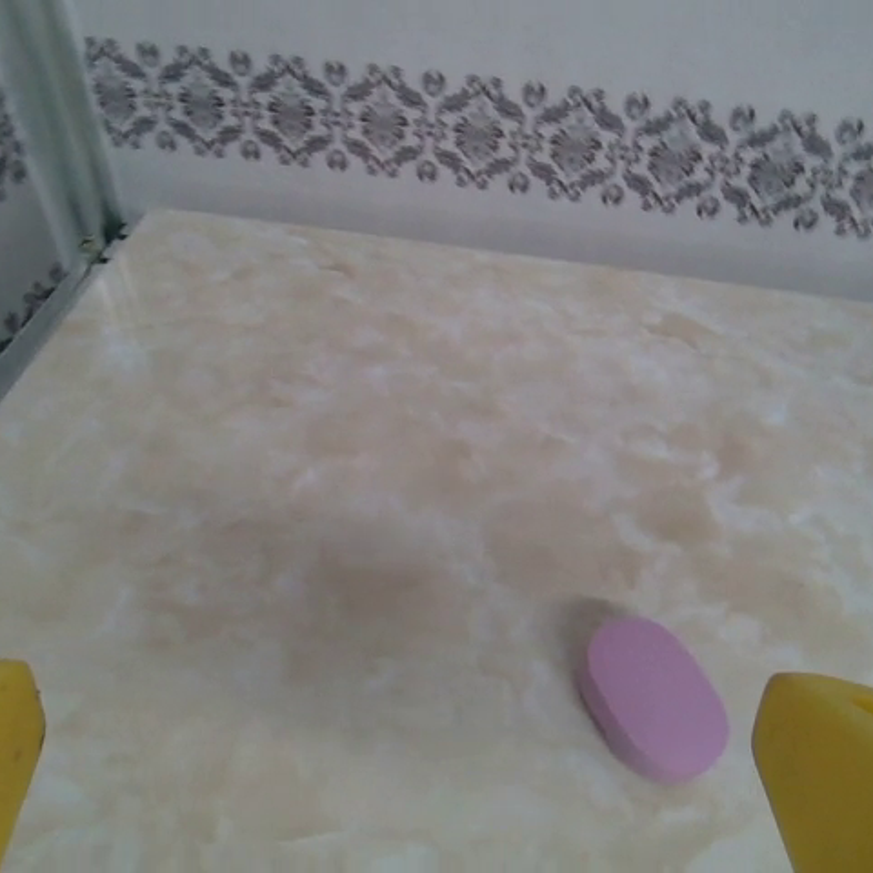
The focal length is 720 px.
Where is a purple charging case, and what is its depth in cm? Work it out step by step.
Pixel: (655, 697)
Edge pixels: (600, 734), (697, 666)
Apparent size = √((697 - 600)² + (734 - 666)²) = 118 px
Real size ≈ 4.4 cm
Depth = focal length · real size / apparent size = 720 · 4.4 / 118 = 26.8 cm
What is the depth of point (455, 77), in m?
0.42
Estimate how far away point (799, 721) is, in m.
0.08
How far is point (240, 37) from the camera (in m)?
0.43
